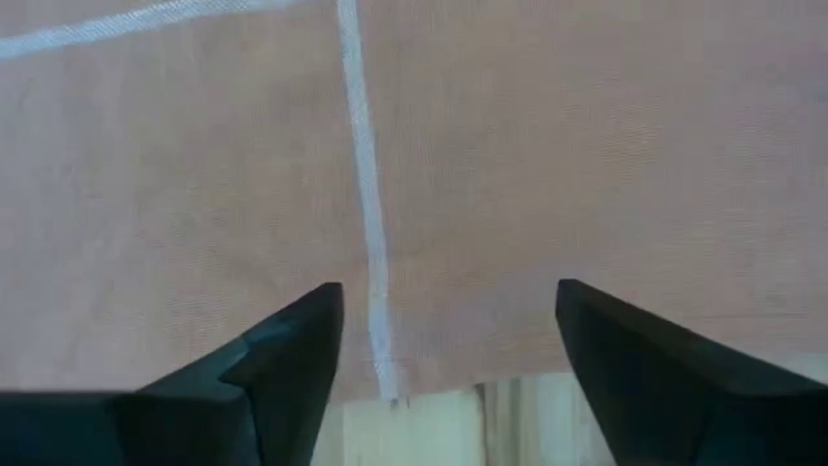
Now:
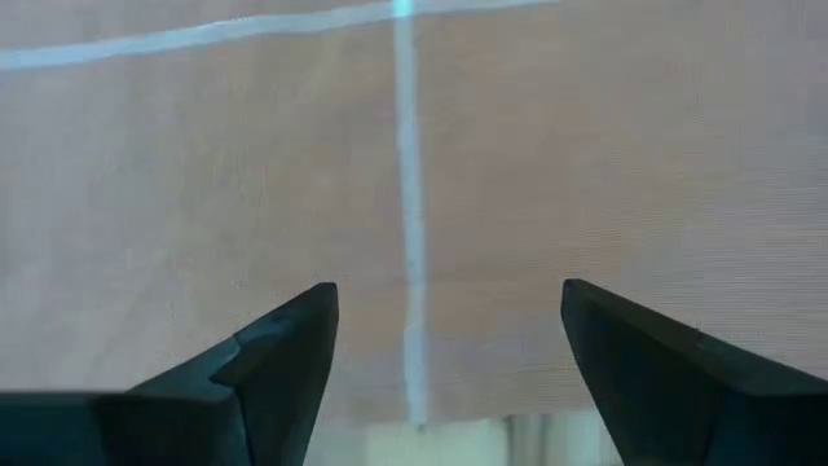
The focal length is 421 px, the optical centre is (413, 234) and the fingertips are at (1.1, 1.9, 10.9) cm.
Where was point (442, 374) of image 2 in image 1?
[410, 349]
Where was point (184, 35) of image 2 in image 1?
[121, 22]
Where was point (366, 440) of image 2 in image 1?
[341, 420]
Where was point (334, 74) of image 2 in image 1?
[278, 58]
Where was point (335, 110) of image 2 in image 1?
[282, 95]
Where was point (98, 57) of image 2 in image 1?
[33, 49]
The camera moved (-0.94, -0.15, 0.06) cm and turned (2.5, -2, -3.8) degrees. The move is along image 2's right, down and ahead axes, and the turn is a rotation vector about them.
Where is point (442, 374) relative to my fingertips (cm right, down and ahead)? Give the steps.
In image 1: (410, 349)
Lens distortion: small
With the camera's turn undone = (410, 349) rotated by (-2.5, 2, 3.8) degrees = (416, 369)
Parallax in x = 416 - 442 = -26 px
Pixels from centre = 416 - 413 = 3 px
Depth = (focal length · move right - pixels from centre · move ahead) / parallax = (421 · (-0.94) - 3 · 0.06) / (-26) = (-395.74 - 0.18) / (-26) = -395.92 / (-26) = 15.2 cm
Right of the camera = (x - centre x) · depth / focal length = (442 - 413) · 15.2 / 421 = 1.0 cm
Down from the camera = (y - centre y) · depth / focal length = (374 - 234) · 15.2 / 421 = 5.1 cm
Offset = (right, down, depth) - fingertips = (1.0, 5.1, 15.2) - (1.1, 1.9, 10.9) = (-0.1, 3.2, 4.3) cm
Between the fingers? no
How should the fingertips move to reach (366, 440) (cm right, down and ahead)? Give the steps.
In image 1: (341, 420)
Lens distortion: small
With the camera's turn undone = (341, 420) rotated by (-2.5, 2, 3.8) degrees = (342, 436)
Parallax in x = 342 - 366 = -24 px
Pixels from centre = 342 - 413 = -71 px
Depth = (focal length · move right - pixels from centre · move ahead) / parallax = (421 · (-0.94) - (-71) · 0.06) / (-24) = (-395.74 - (-4.26)) / (-24) = -391.48 / (-24) = 16.3 cm
Right of the camera = (x - centre x) · depth / focal length = (366 - 413) · 16.3 / 421 = -1.8 cm
Down from the camera = (y - centre y) · depth / focal length = (440 - 234) · 16.3 / 421 = 8.0 cm
Offset = (right, down, depth) - fingertips = (-1.8, 8.0, 16.3) - (1.1, 1.9, 10.9) = (-2.9, 6.1, 5.4) cm
Between the fingers? no
